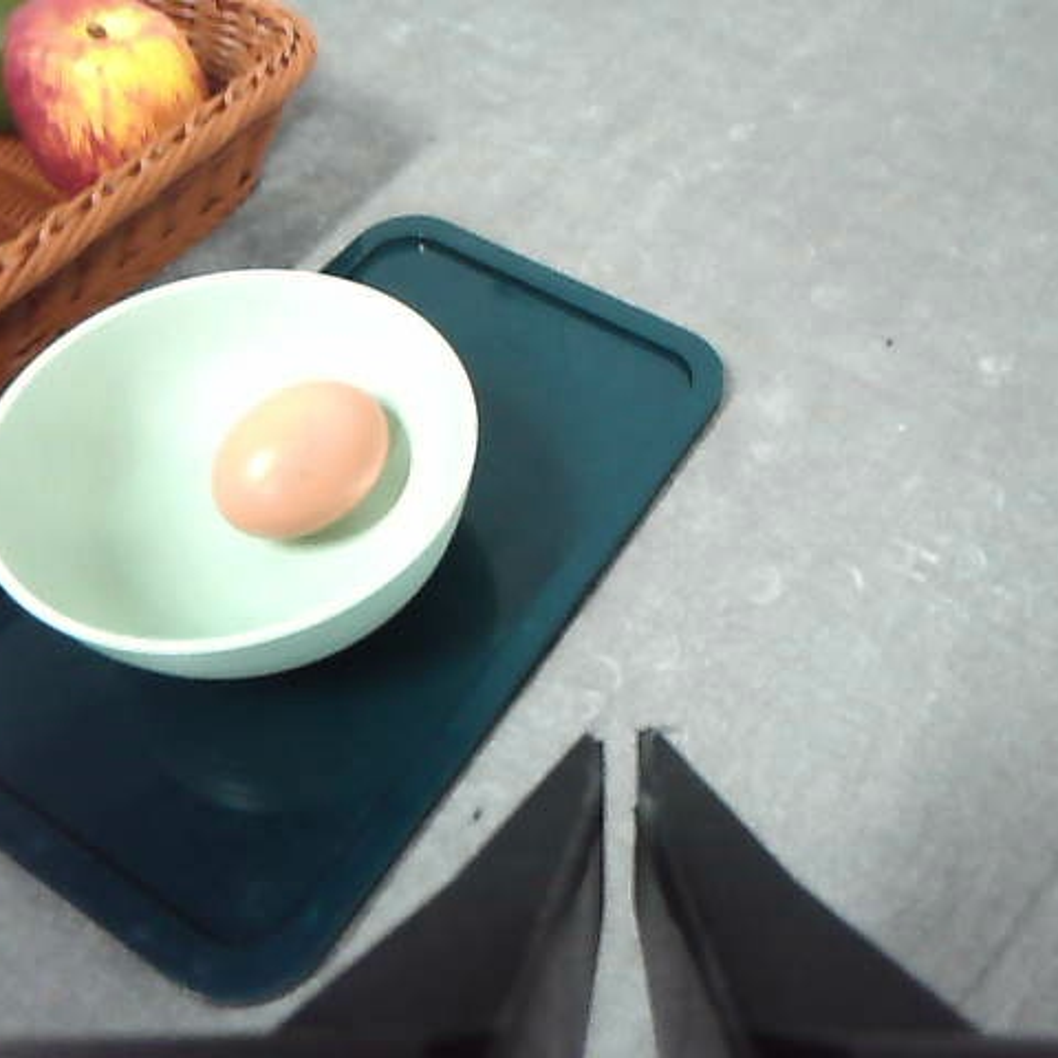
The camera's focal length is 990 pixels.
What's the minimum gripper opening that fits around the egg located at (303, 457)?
around 5.7 cm
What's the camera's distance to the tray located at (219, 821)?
around 27.7 cm
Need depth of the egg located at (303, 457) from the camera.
around 30.1 cm
